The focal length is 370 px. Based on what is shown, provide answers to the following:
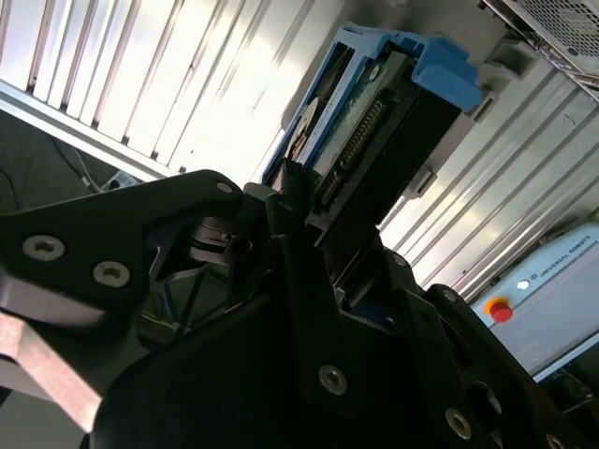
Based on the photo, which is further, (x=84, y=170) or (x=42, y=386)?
(x=84, y=170)

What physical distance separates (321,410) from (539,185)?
55.1 cm

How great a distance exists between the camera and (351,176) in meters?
0.118

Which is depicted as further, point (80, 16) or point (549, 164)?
point (549, 164)

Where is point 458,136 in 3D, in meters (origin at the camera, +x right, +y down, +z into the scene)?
(0.199, -0.108, 0.458)

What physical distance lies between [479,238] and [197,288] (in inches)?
48.64

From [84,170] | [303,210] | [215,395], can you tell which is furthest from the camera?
[84,170]

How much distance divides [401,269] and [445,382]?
4.9cm

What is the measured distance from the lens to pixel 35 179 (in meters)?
1.388

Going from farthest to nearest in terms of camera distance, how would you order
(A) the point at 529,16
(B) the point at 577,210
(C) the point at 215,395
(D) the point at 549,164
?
1. (B) the point at 577,210
2. (D) the point at 549,164
3. (A) the point at 529,16
4. (C) the point at 215,395

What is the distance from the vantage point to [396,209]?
1.702 feet

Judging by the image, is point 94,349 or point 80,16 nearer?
point 94,349

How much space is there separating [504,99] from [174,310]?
1.363m

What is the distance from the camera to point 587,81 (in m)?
0.388

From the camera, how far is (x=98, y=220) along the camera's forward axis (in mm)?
79

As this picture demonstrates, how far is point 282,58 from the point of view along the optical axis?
42.5 centimetres

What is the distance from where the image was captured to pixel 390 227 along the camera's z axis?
21.07 inches

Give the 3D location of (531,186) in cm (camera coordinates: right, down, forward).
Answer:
(31.7, -4.9, 49.9)

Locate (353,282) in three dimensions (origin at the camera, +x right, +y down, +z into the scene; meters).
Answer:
(0.019, 0.021, 0.128)

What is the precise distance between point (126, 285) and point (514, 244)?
0.593 meters

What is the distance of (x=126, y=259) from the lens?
73mm

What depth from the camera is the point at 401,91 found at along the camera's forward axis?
0.106 meters

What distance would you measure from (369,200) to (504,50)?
1.272 ft
